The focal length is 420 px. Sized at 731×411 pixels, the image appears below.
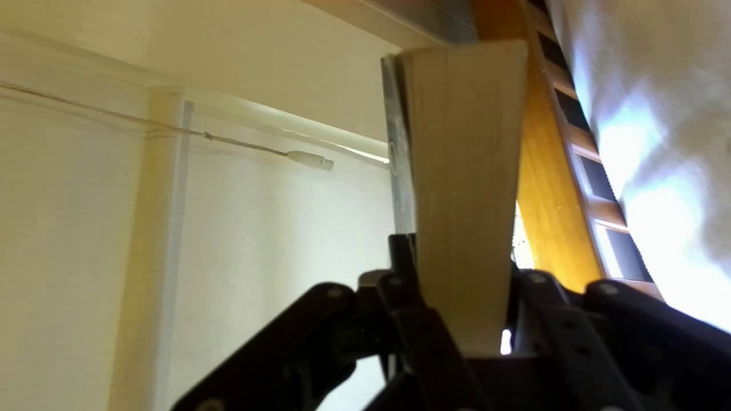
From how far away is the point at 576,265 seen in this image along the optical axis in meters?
0.400

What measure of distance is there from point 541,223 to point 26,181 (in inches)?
16.71

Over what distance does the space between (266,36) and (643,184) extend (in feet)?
1.428

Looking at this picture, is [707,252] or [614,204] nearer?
[707,252]

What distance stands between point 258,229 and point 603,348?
26.4 centimetres

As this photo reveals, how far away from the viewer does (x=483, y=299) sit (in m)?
0.132

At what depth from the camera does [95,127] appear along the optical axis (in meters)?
0.277

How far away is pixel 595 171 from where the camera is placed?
21.57 inches

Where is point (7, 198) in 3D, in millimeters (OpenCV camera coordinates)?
(-202, -5, 235)

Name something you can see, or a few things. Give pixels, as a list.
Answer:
- pull cord (308, 160)

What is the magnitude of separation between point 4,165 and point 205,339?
0.502 ft

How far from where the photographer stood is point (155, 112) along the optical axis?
0.305 metres

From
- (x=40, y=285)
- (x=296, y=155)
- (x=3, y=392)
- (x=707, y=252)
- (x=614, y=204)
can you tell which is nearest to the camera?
(x=3, y=392)

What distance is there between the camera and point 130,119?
0.291 meters

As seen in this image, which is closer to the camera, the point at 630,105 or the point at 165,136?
the point at 165,136

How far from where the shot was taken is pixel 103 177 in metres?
0.268

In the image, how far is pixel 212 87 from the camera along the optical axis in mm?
347

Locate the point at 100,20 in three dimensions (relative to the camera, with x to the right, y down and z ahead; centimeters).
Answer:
(-19.9, -14.0, 31.2)
